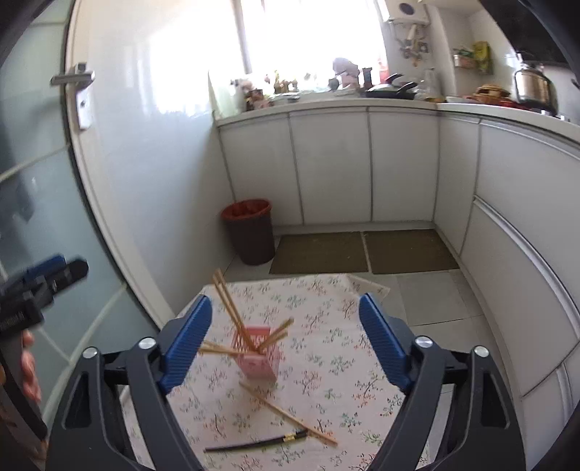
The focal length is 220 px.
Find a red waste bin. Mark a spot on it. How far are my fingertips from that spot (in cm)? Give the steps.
Where the fingertips would meet: at (288, 301), depth ≈ 12.9 cm
Red waste bin: at (248, 221), depth ≈ 105.4 cm
Ahead = object depth - fingertip depth = 105.4 - 12.9 = 92.5 cm
Right of the fingertips ≈ -17.9 cm
Down from the fingertips ≈ -12.3 cm
Total distance = √(ahead² + right² + down²) = √(92.5² + (-17.9)² + (-12.3)²) = 95.0 cm
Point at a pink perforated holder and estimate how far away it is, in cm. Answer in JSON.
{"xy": [256, 367], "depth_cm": 37.7}
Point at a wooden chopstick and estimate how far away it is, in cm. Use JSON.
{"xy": [260, 398], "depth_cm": 36.2}
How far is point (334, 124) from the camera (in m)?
0.996
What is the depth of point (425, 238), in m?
1.151
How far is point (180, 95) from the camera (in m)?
0.757
